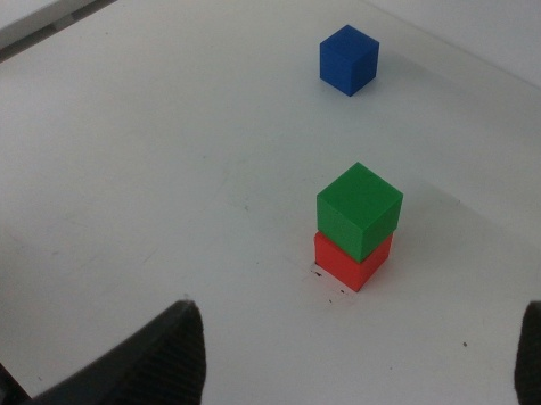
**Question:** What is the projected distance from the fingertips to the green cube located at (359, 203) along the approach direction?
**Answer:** Looks like 27.4 cm.

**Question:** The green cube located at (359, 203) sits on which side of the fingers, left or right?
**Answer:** Right, no doubt.

